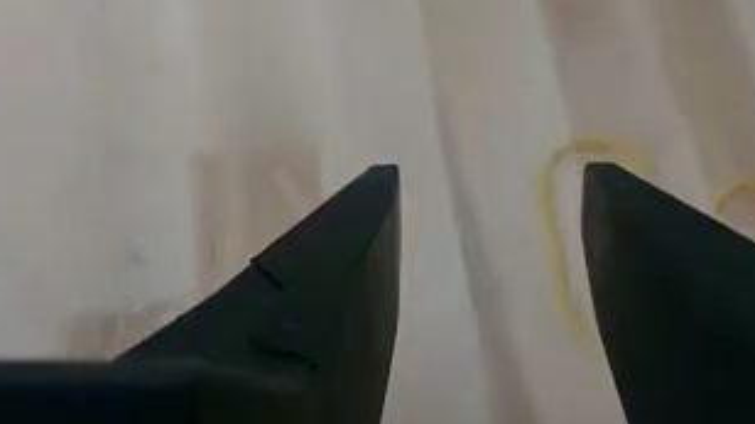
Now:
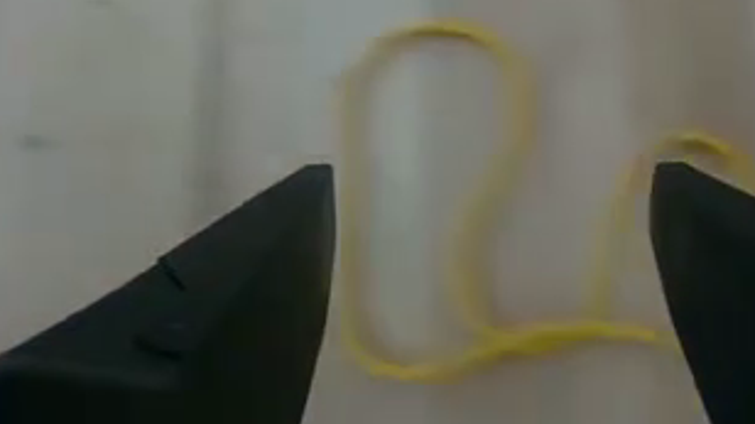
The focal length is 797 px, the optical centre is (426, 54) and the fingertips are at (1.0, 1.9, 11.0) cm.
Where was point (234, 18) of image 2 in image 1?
[462, 154]
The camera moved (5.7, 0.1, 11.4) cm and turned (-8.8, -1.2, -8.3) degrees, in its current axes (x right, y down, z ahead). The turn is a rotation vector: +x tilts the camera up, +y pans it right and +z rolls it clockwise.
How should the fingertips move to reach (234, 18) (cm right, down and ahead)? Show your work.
In image 1: (462, 154)
Lens distortion: small
Corrected for the turn = (462, 154) rotated by (8.8, 1.2, 8.3) degrees = (472, 37)
Shift in x = 472 − 234 = 238 px
Pixels from centre = 472 − 426 = 46 px
Depth = (focal length × move right − pixels from centre × move ahead) / shift = (797 × 5.7 − 46 × 11.4) / 238 = (4542.9 − 524.4) / 238 = 4018.5 / 238 = 16.9 cm
Right of the camera = (x − centre x) × depth / focal length = (234 − 426) × 16.9 / 797 = -4.1 cm
Down from the camera = (y − centre y) × depth / focal length = (18 − 54) × 16.9 / 797 = -0.8 cm
Offset = (right, down, depth) − fingertips = (-4.1, -0.8, 16.9) − (1.0, 1.9, 11.0) = (-5.1, -2.7, 5.9) cm
Between the fingers? no
